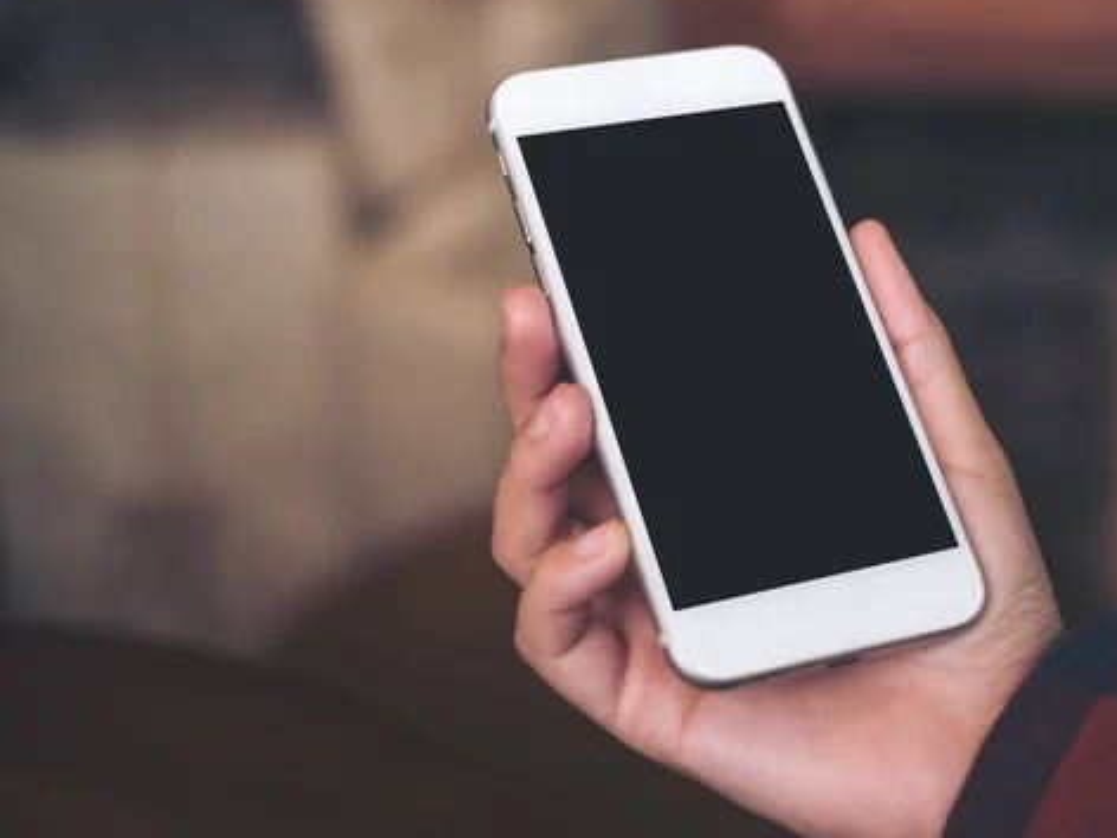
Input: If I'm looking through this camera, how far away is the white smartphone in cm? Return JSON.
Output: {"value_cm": 52.7}
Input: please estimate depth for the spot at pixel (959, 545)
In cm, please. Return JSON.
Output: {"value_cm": 52.6}
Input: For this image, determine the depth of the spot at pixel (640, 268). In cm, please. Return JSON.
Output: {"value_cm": 52.8}
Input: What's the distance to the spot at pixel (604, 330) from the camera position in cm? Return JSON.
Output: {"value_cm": 52.0}
